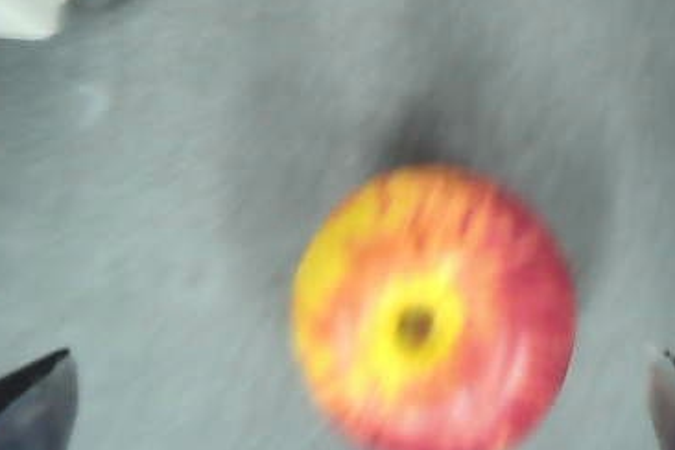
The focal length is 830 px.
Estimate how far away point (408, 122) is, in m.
0.267
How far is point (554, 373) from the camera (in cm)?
20.5
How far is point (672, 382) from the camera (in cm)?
12.7
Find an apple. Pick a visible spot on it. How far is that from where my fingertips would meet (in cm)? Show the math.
Where the fingertips would meet: at (373, 371), depth ≈ 13.4 cm
Apple: at (436, 305), depth ≈ 20.0 cm
Ahead = object depth - fingertip depth = 20.0 - 13.4 = 6.6 cm
Right of the fingertips ≈ 1.5 cm
Down from the fingertips ≈ -0.3 cm
Total distance = √(ahead² + right² + down²) = √(6.6² + 1.5² + (-0.3)²) = 6.8 cm
